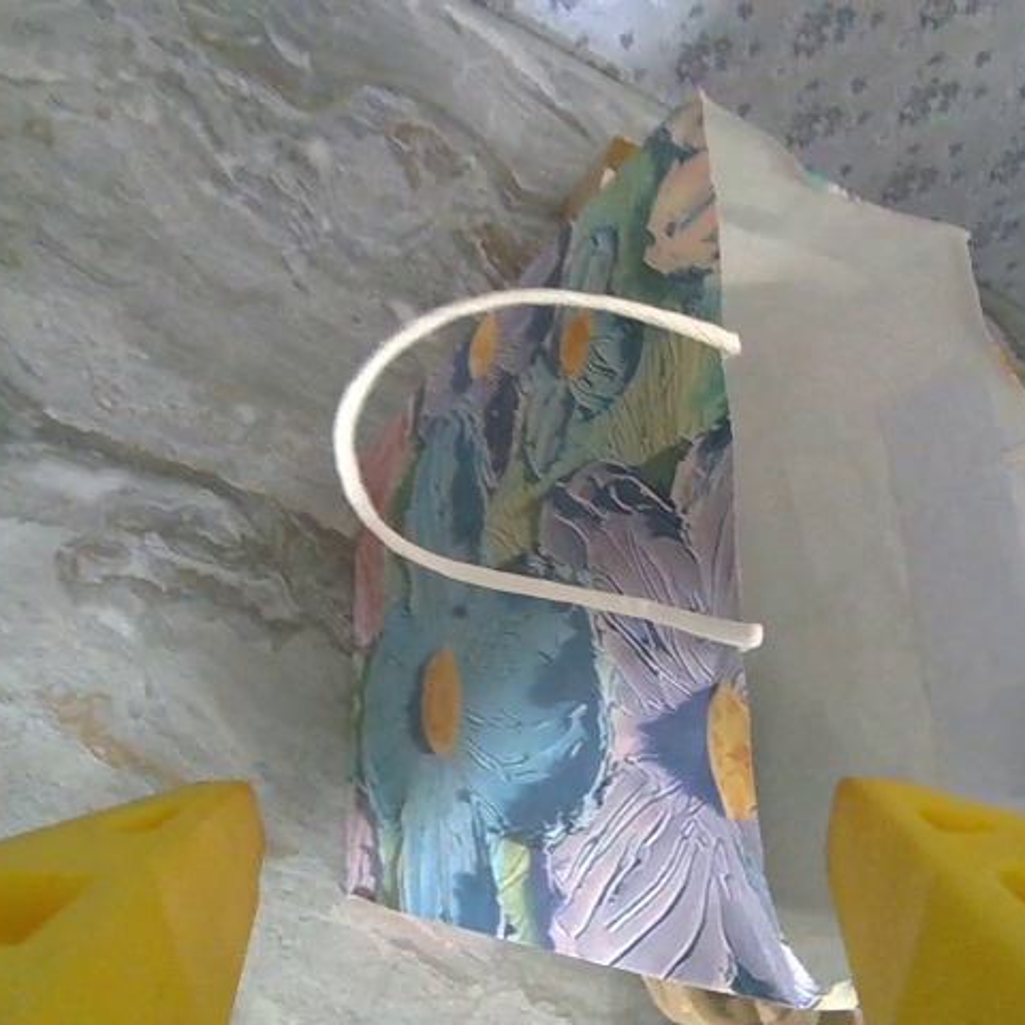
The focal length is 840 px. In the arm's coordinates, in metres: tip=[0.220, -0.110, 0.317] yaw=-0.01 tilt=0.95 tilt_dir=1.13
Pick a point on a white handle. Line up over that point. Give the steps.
White handle: at (742, 635)
Where the gripper would land: (164, 842)
Error right in the image: about 0.064 m
Error up in the image: about 0.037 m
Image right, in the arm's axes = (cos(yaw), sin(yaw)) = (cos(-0.01), sin(-0.01)) = (1.000, -0.010)
Image up, in the arm's axes = (-sin(yaw), cos(yaw)) = (0.010, 1.000)
Move = error right * image right + error up * image up = 0.064 * (1.000, -0.010) + 0.037 * (0.010, 1.000) = (0.064, 0.036) m
New position = tip + move = (0.220, -0.110) + (0.064, 0.036) = (0.284, -0.074) m
Distance to move = sqrt(0.064^2 + 0.036^2) = 0.073 m
Lined up to begin with (within 0.02 m)? 0.073 >= 0.02, so no
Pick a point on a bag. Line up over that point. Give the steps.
Bag: at (594, 496)
Where the gripper would land: (164, 842)
Error right in the image: about 0.064 m
Error up in the image: about 0.085 m
Image right, in the arm's axes = (cos(yaw), sin(yaw)) = (cos(-0.01), sin(-0.01)) = (1.000, -0.010)
Image up, in the arm's axes = (-sin(yaw), cos(yaw)) = (0.010, 1.000)
Move = error right * image right + error up * image up = 0.064 * (1.000, -0.010) + 0.085 * (0.010, 1.000) = (0.065, 0.084) m
New position = tip + move = (0.220, -0.110) + (0.065, 0.084) = (0.285, -0.026) m
Distance to move = sqrt(0.065^2 + 0.084^2) = 0.106 m
Lined up to begin with (within 0.02 m)? 0.106 >= 0.02, so no
